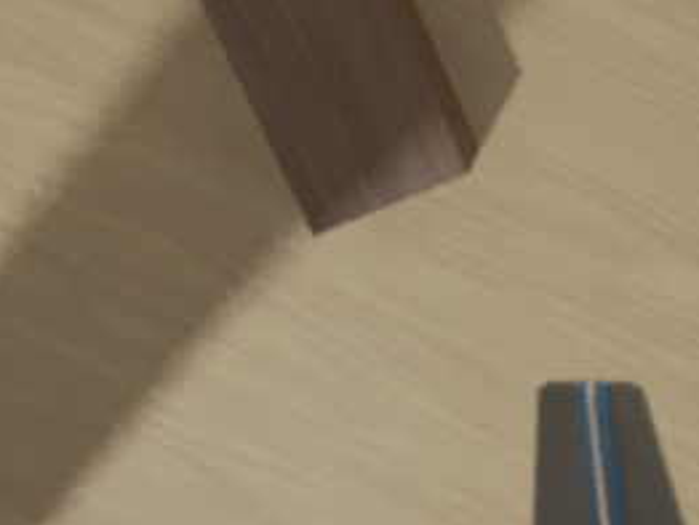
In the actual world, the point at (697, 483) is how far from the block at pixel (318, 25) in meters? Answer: 0.190
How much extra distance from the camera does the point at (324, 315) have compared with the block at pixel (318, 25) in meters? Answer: 0.065
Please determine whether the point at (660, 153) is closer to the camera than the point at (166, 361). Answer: Yes.
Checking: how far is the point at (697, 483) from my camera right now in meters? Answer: 0.256
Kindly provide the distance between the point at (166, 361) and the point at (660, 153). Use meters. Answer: 0.177
